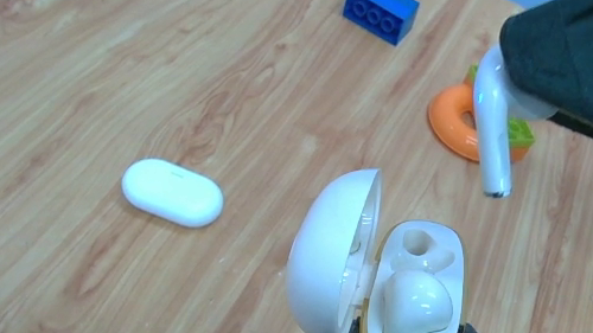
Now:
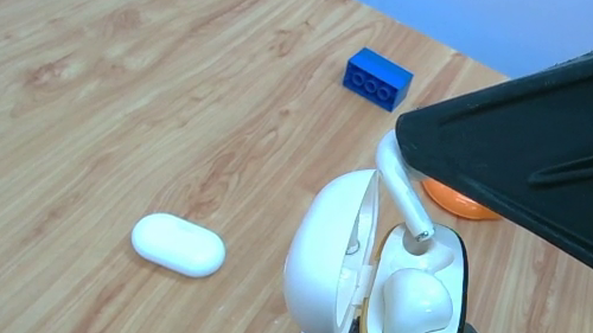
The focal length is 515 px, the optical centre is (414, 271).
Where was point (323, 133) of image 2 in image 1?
[323, 69]
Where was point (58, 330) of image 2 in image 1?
[50, 285]
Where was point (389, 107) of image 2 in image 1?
[394, 40]
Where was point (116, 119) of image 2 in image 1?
[98, 54]
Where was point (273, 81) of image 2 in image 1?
[267, 11]
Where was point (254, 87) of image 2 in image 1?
[247, 18]
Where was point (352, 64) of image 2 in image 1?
out of view
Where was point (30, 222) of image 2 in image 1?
[11, 169]
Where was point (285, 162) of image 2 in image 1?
[283, 102]
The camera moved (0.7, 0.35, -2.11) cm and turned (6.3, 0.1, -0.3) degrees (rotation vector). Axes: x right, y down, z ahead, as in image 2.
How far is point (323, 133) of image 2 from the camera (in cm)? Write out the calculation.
In image 1: (323, 69)
Lens distortion: small
With the camera's turn undone = (323, 69) rotated by (-6.3, -0.1, 0.3) degrees = (326, 131)
Shift in x = 326 - 323 = 3 px, too small to triangulate
Estimated depth ≈ 51.7 cm
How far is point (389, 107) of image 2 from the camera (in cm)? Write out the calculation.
In image 1: (394, 40)
Lens distortion: small
With the camera's turn undone = (394, 40) rotated by (-6.3, -0.1, 0.3) degrees = (395, 105)
Shift in x = 395 - 389 = 6 px, too small to triangulate
Estimated depth ≈ 56.6 cm
